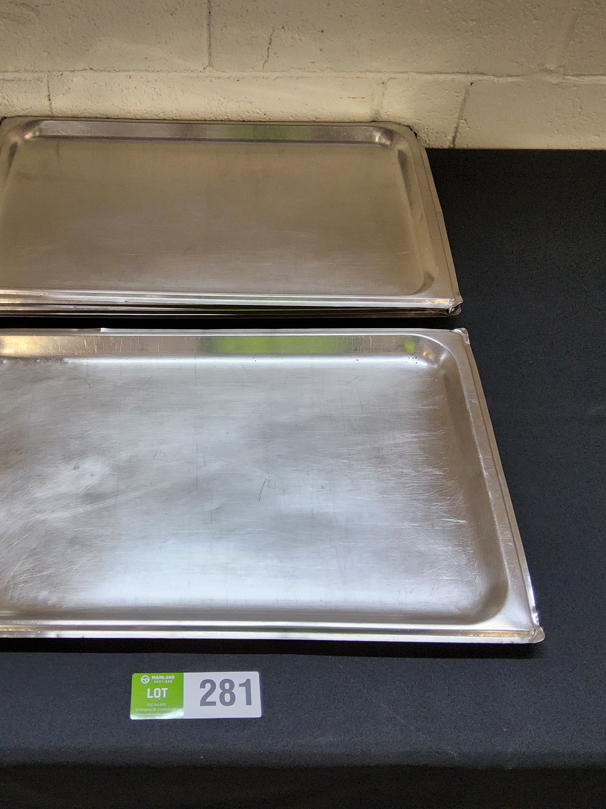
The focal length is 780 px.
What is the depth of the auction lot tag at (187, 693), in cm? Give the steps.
Endpoints: (130, 697), (260, 695)
Real size ≈ 9.6 cm
Size in the image = sqrt((260 - 130)^2 + (697 - 695)^2) = 130 px
Depth = focal length * real size / size in the image = 780 * 9.6 / 130 = 57.6 cm
